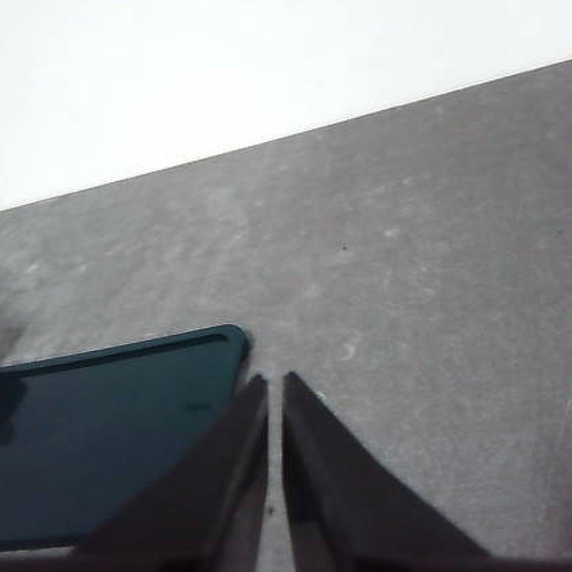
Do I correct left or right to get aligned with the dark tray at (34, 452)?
left
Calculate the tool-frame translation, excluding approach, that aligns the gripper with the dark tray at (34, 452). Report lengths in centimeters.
16.2 centimeters left and 20.7 centimeters down
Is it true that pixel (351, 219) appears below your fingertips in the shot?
no
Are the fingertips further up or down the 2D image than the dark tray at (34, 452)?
up
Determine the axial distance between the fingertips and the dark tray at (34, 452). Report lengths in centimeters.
approximately 23.1 centimeters
